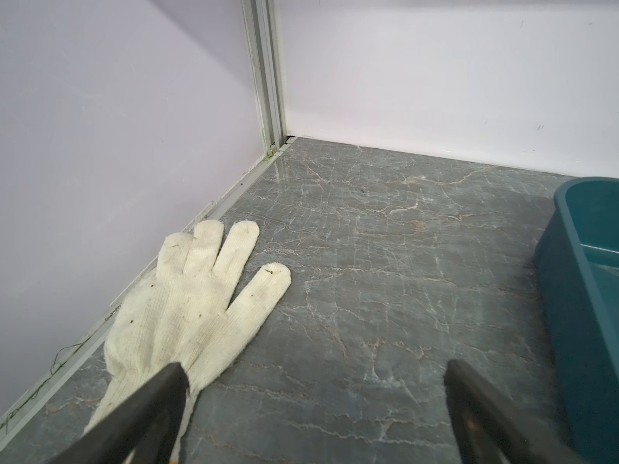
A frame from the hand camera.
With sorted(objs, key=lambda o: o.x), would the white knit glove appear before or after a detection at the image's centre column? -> Before
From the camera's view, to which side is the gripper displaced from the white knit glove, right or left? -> Right
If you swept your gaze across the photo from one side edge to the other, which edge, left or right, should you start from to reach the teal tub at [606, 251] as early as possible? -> Right
